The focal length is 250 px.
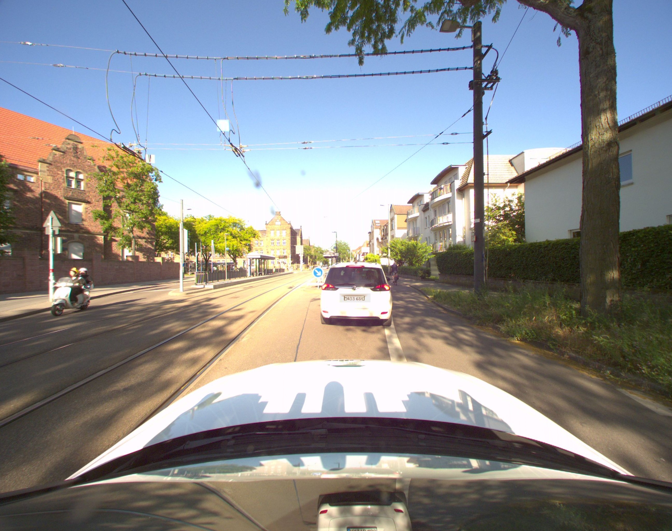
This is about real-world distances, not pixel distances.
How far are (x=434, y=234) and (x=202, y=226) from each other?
48233 millimetres

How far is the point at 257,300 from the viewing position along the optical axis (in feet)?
37.6

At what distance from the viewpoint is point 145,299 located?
12663mm

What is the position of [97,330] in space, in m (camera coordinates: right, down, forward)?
(-6.28, 1.68, 6.49)

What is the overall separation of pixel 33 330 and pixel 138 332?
3.01 m

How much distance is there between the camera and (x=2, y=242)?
52.5ft

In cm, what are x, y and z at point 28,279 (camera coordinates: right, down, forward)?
(-1893, 92, 1525)

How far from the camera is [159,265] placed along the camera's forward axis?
96.8ft

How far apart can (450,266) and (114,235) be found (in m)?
42.1

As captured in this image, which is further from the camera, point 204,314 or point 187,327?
point 204,314

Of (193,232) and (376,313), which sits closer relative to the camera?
(376,313)

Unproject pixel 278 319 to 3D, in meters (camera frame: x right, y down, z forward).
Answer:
(-1.83, 1.60, 7.37)

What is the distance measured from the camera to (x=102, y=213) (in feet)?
97.7

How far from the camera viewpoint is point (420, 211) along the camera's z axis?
3474 centimetres

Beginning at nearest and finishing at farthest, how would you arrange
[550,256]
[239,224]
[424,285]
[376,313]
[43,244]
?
[376,313] < [550,256] < [424,285] < [43,244] < [239,224]

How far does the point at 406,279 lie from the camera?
24834mm

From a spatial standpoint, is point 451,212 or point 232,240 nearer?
point 451,212

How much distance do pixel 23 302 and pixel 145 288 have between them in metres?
8.30

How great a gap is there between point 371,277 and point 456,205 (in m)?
22.3

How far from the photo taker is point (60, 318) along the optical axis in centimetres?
803

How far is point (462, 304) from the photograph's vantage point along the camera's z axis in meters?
7.96

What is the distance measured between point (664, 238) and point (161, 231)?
67201 mm

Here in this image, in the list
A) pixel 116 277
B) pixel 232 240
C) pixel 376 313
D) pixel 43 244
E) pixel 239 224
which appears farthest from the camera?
pixel 239 224
